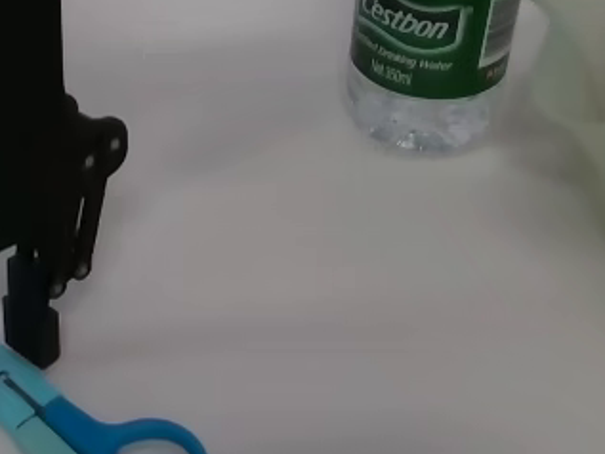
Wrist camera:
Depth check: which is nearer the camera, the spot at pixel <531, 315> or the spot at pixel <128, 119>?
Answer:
It looks like the spot at pixel <531, 315> is nearer.
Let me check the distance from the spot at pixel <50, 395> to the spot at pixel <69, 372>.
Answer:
Roughly 1.6 cm in a straight line.
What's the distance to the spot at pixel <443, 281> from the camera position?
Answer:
40.1 cm, roughly.
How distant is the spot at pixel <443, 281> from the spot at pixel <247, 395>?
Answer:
Roughly 8.6 cm.
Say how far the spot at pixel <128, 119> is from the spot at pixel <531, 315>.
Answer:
Best guess: 17.4 cm.
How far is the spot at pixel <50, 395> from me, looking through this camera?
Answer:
I'd estimate 34.2 cm.
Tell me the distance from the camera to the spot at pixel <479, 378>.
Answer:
Somewhere near 37.0 cm.
